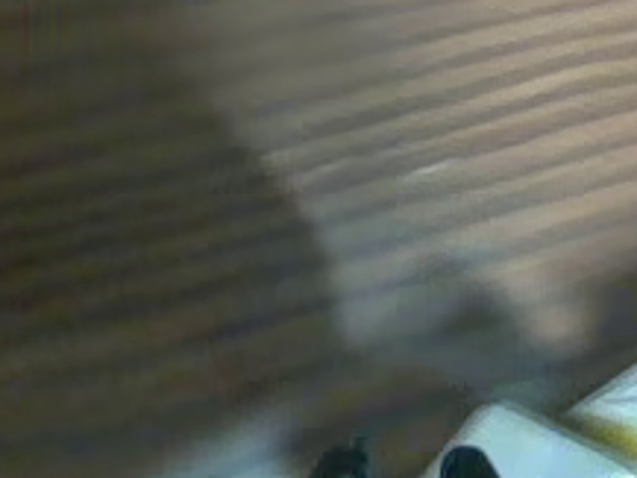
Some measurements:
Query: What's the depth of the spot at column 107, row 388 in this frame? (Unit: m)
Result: 0.107 metres
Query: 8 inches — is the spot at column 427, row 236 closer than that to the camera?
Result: yep
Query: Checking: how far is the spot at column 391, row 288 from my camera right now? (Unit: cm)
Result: 11.8 centimetres
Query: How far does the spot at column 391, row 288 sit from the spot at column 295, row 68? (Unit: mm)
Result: 29 millimetres
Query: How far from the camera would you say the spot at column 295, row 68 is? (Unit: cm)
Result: 11.1 centimetres
